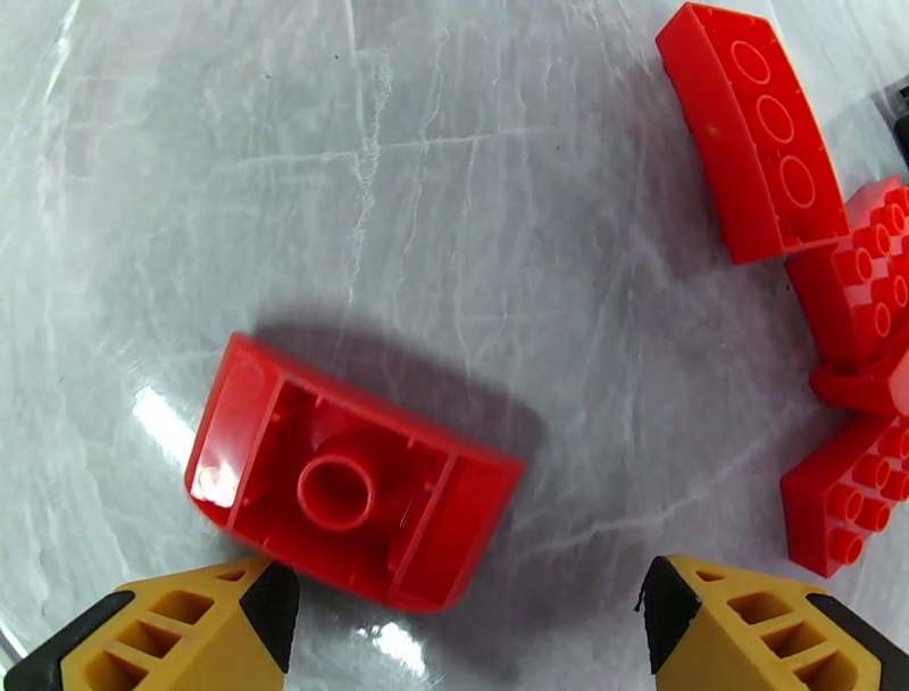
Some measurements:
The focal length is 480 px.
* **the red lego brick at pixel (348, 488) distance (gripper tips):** 4cm
